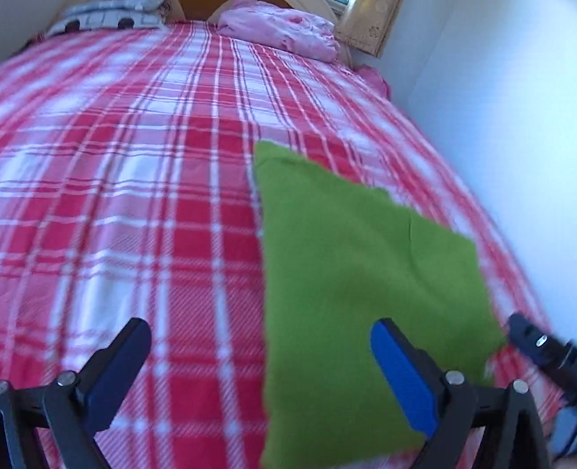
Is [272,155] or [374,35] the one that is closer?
[272,155]

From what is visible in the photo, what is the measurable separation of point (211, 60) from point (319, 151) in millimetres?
466

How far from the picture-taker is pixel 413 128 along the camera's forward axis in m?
0.805

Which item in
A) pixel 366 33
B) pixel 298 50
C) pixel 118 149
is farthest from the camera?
pixel 366 33

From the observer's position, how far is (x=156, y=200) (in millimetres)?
247

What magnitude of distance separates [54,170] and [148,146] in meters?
0.124

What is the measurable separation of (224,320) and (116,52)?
820 mm

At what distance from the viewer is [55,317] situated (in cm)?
13.7

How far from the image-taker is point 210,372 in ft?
0.532

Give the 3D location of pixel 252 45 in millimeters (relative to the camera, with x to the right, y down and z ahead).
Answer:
(-126, -780, 920)

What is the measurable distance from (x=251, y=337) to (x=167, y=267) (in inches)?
3.45

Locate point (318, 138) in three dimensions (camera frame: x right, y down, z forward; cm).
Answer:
(5.5, -16.8, 45.4)

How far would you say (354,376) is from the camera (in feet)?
0.534

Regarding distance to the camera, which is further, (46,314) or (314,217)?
(314,217)

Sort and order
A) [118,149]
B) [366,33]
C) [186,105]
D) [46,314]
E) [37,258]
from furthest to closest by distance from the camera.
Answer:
[366,33] → [186,105] → [118,149] → [37,258] → [46,314]

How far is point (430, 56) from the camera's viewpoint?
156.2cm

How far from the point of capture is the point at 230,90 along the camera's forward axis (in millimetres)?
486

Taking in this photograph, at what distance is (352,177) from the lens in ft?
1.323

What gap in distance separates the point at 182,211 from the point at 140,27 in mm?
1232

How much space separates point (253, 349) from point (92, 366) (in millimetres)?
133

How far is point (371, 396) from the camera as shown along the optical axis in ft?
0.517

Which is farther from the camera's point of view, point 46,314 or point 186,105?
point 186,105

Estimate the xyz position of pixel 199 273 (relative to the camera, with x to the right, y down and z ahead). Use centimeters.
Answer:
(-7.2, 3.1, 21.1)
